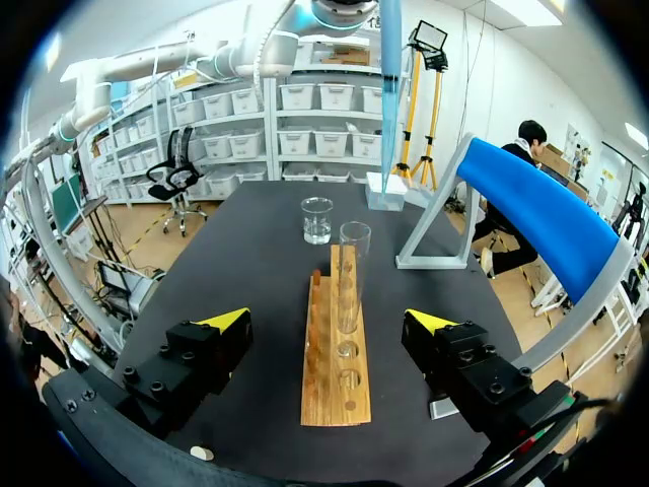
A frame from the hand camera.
Between the spot at <154, 269> and the spot at <364, 80>, which is at greater depth?
[1] the spot at <364, 80> [2] the spot at <154, 269>
-> 1
Measured from the camera, is the spot at <404, 155> farther than the spot at <215, 192>?
[1] No [2] Yes
-> 1
From the spot at <422, 305>, how far is the spot at <460, 85>?
[1] 8.5 ft [2] 12.8 ft
-> 1
How far does the spot at <209, 211> lie from the point of view of this shot?
[1] 6.7 ft [2] 12.7 ft
-> 1
Need depth of the spot at <422, 305> from the camera.
[1] 0.6 ft [2] 1.9 ft [3] 1.1 ft
-> 3
Give me the range from the camera to the spot at <460, 85>.
[1] 9.4 ft [2] 16.9 ft [3] 30.3 ft [4] 5.3 ft
-> 4
